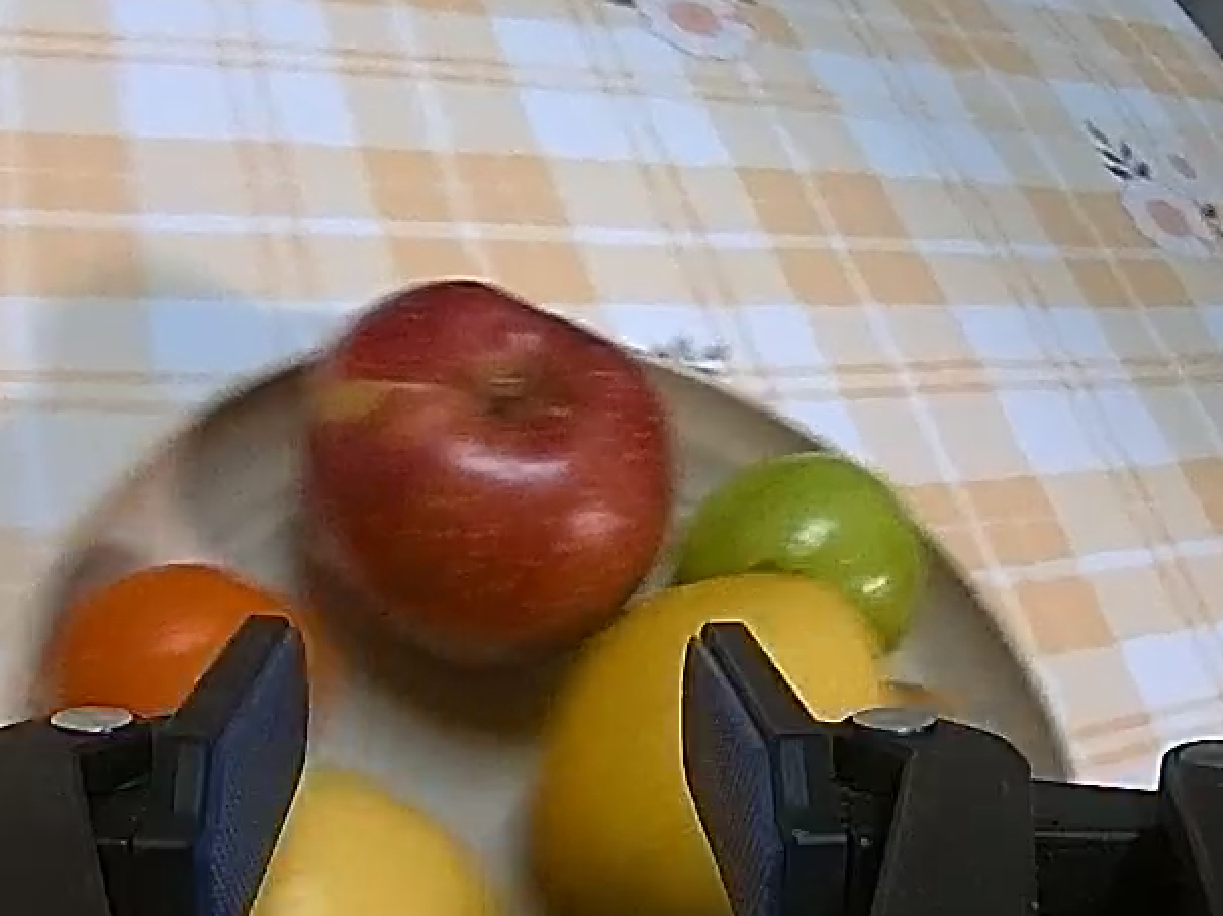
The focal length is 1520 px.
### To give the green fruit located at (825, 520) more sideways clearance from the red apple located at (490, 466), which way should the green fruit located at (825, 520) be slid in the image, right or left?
Right

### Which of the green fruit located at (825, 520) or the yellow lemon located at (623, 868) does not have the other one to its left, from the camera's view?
The yellow lemon

